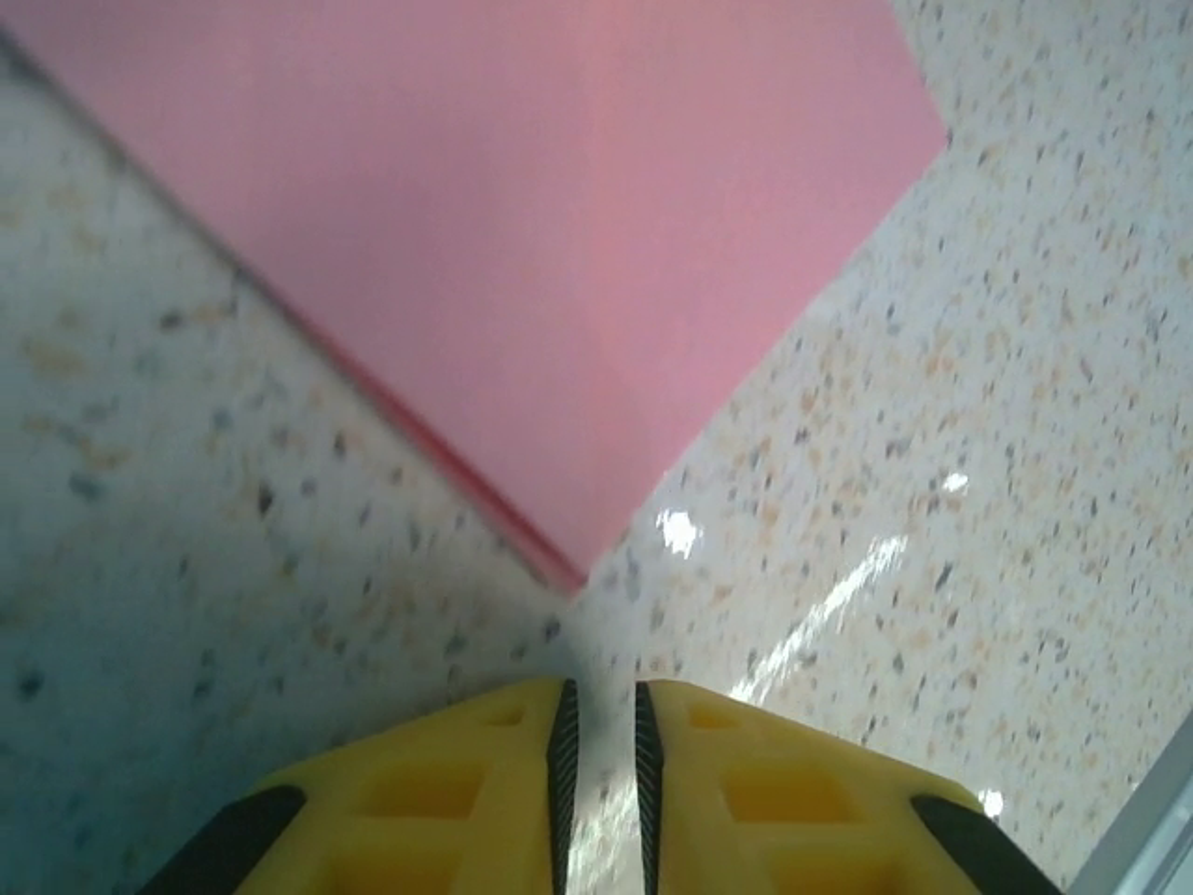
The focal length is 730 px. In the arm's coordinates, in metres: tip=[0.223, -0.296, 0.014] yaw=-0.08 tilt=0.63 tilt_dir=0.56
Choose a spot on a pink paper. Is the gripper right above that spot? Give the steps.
Pink paper: pixel (548, 215)
Where the gripper would land: (593, 702)
Error right in the picture ≈ -0.007 m
Error up in the picture ≈ 0.063 m
Picture right, in the arm's axes = (cos(yaw), sin(yaw)) = (cos(-0.08), sin(-0.08)) = (0.997, -0.080)
Picture up, in the arm's axes = (-sin(yaw), cos(yaw)) = (0.080, 0.997)
Move = error right × picture right + error up × picture up = -0.007 × (0.997, -0.080) + 0.063 × (0.080, 0.997) = (-0.002, 0.063) m
Goal = tip + move = (0.223, -0.296) + (-0.002, 0.063) = (0.221, -0.233) m
Distance to move = √((-0.002)² + 0.063²) = 0.063 m
Lined up (within 0.02 m)? 0.063 ≥ 0.02, so no
